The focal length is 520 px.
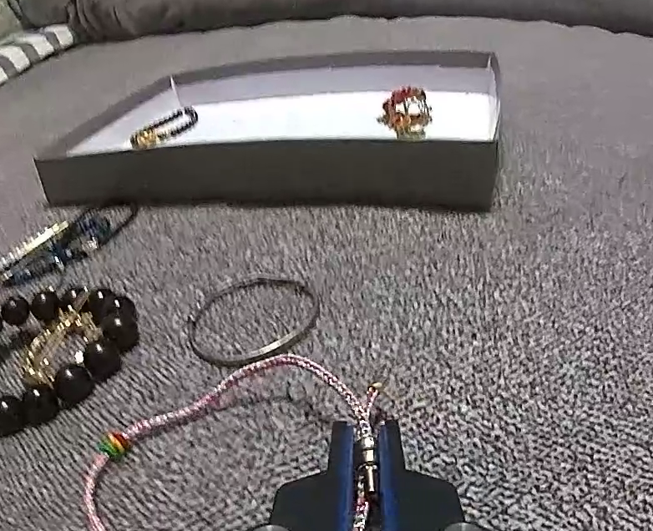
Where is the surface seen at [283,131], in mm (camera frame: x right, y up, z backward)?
(-31, 97, -361)

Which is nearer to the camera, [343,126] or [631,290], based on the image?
[631,290]

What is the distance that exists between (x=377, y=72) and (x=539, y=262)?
263 millimetres

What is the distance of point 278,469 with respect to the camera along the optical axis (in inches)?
5.01

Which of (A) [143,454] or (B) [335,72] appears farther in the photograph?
(B) [335,72]

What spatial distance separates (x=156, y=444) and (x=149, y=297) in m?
0.086

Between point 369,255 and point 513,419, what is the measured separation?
102mm

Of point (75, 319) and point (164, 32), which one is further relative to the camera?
point (164, 32)

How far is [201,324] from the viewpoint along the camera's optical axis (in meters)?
0.192

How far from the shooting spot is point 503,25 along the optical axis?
0.657m

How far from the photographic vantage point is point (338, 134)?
343 mm

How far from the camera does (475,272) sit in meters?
0.193

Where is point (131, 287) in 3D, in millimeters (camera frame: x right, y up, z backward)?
(-89, -9, -222)

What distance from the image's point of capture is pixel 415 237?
8.79 inches

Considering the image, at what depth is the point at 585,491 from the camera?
10.9 centimetres

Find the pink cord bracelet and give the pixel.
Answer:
(200, 407)

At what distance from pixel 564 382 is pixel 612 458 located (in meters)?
0.030

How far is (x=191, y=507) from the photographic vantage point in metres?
0.121
